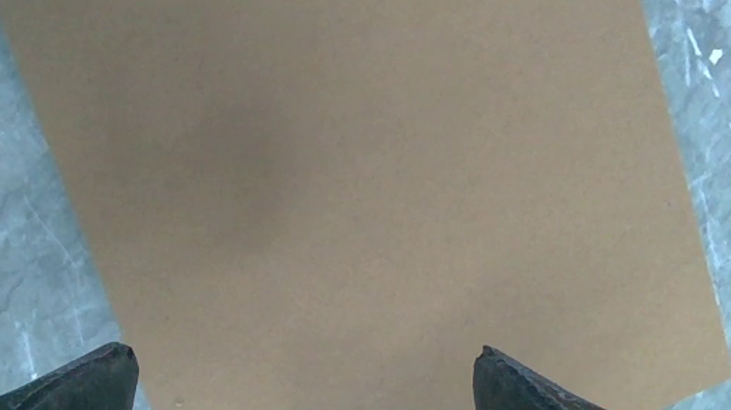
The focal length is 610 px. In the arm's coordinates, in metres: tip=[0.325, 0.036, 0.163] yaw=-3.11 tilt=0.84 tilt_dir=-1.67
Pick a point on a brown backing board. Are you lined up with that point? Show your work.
Brown backing board: pixel (355, 119)
Spot straight below the gripper: (268, 302)
Gap right in the image ≈ 0.042 m
Gap up in the image ≈ 0.089 m
Image right, in the arm's axes = (cos(yaw), sin(yaw)) = (cos(-3.11), sin(-3.11)) = (-1.000, -0.032)
Image up, in the arm's axes = (-sin(yaw), cos(yaw)) = (0.032, -1.000)
Move = gap right · image right + gap up · image up = 0.042 · (-1.000, -0.032) + 0.089 · (0.032, -1.000) = (-0.039, -0.090) m
Goal = tip + move = (0.325, 0.036) + (-0.039, -0.090) = (0.286, -0.054) m
Length of the move = √((-0.039)² + (-0.090)²) = 0.098 m
Lined up (within 0.02 m)? 0.098 ≥ 0.02, so no
